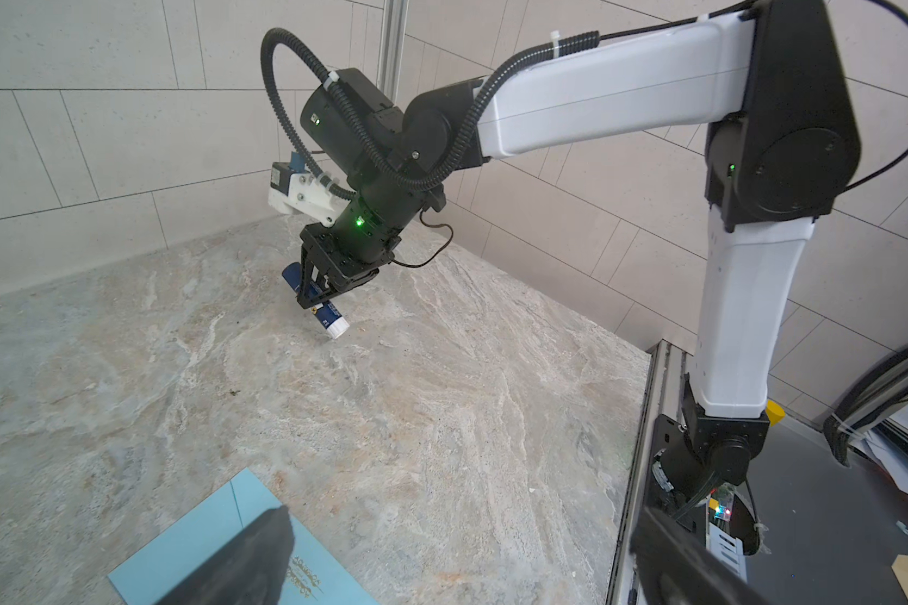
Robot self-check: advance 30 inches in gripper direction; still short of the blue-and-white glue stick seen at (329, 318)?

no

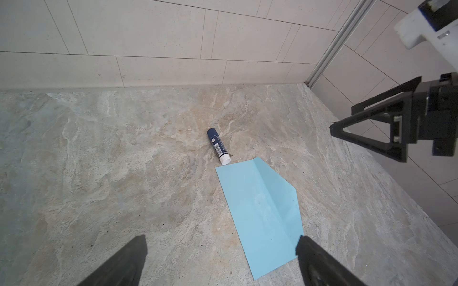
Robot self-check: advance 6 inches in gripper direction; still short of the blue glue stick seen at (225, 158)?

yes

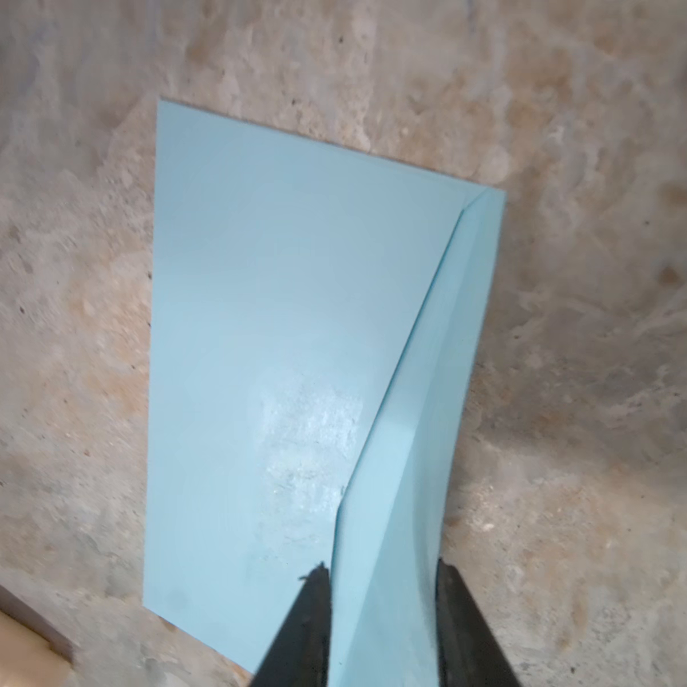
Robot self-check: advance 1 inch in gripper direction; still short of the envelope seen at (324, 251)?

yes

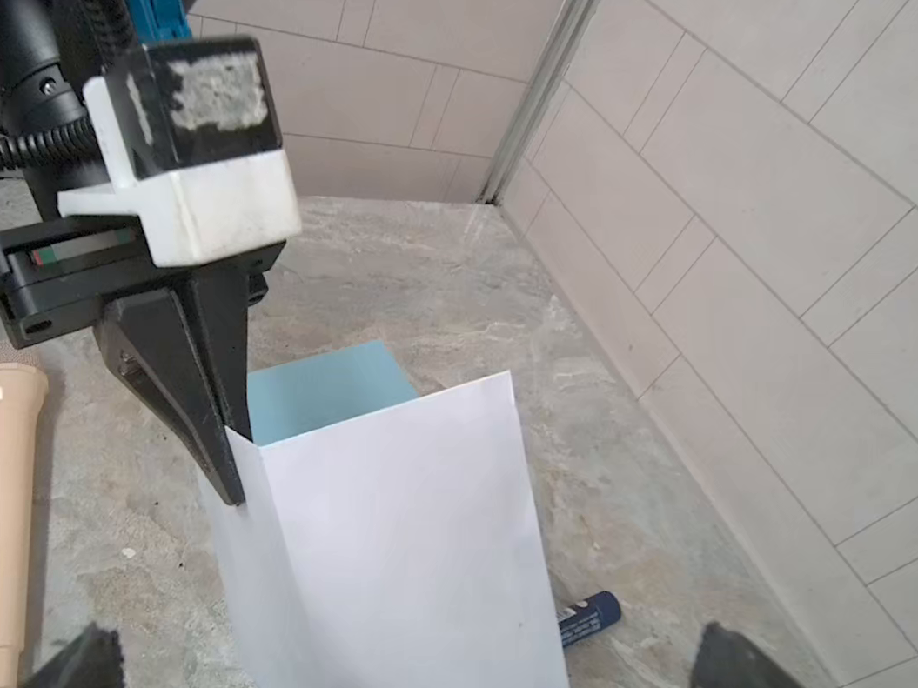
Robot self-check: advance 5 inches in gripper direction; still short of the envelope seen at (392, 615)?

no

